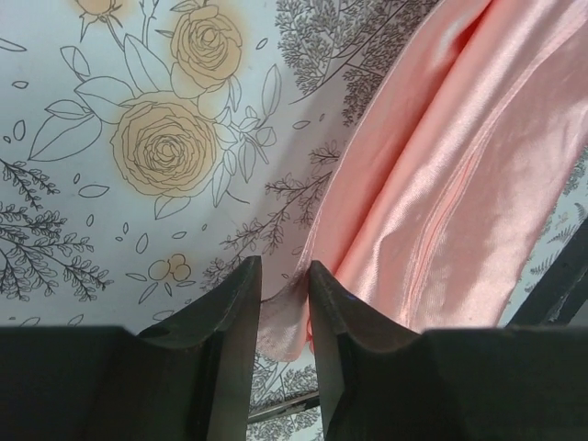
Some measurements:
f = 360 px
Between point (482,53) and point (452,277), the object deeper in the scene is point (452,277).
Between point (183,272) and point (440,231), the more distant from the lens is point (440,231).
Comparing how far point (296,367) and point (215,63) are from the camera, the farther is point (296,367).
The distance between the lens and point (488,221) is 25 cm.
